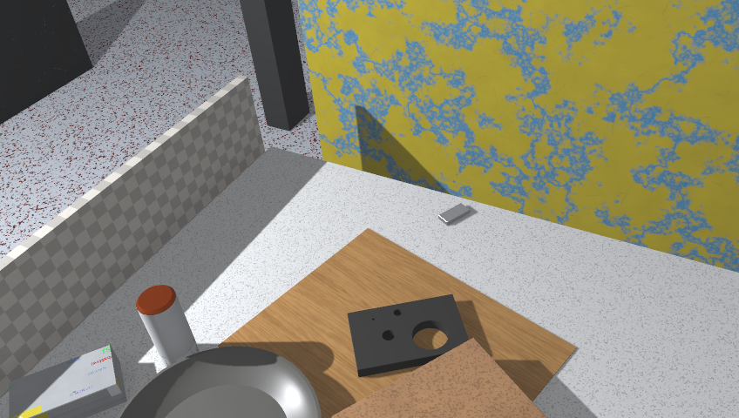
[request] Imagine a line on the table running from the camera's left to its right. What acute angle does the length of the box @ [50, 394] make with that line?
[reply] 24 deg
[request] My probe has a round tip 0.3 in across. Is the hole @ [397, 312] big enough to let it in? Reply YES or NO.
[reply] YES
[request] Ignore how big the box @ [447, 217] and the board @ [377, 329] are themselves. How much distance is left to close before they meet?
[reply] 6.8 in
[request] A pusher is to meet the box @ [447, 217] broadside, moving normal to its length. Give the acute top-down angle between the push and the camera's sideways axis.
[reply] 60 deg
